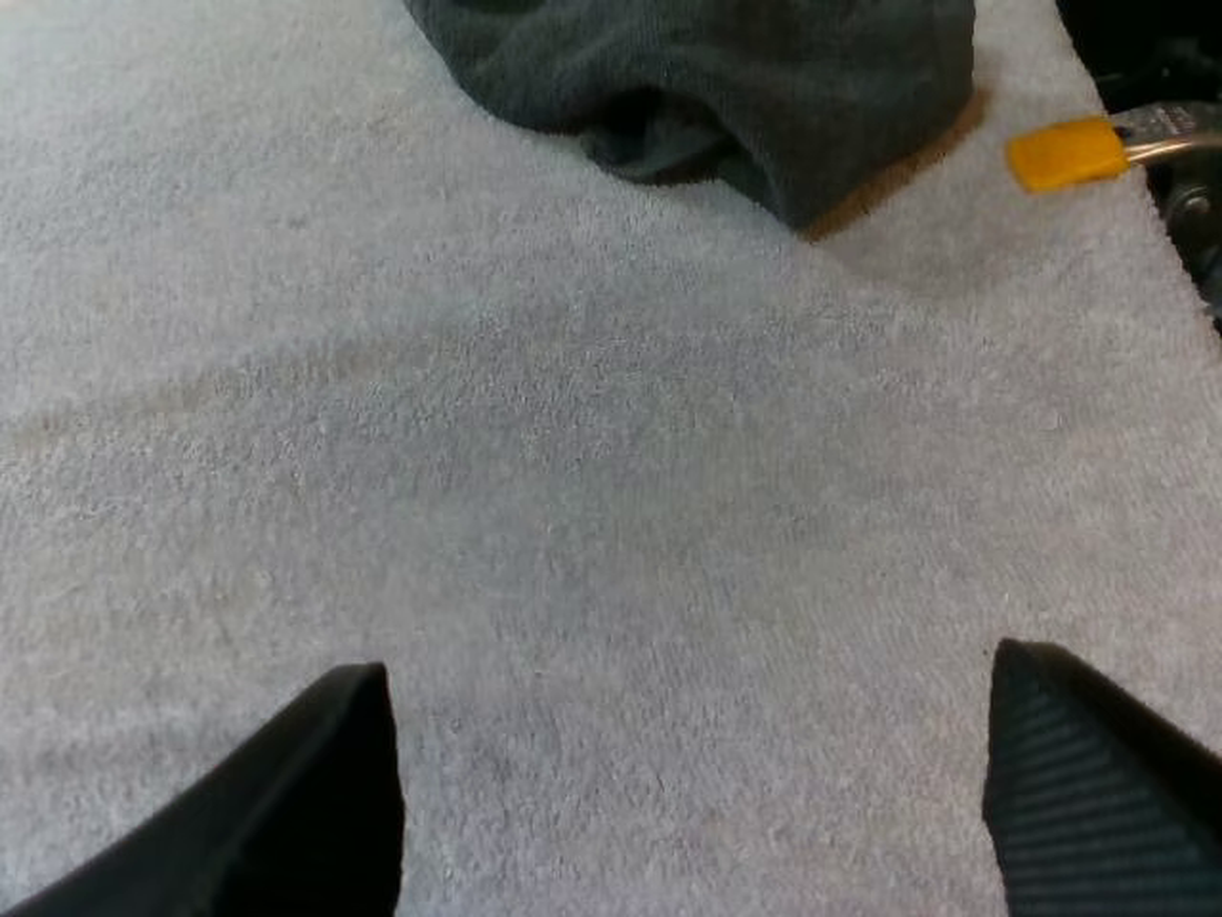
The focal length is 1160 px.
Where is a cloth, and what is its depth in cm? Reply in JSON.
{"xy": [787, 96], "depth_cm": 38.3}
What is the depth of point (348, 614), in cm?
33.5
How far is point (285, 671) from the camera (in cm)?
32.7
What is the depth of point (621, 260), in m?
0.41
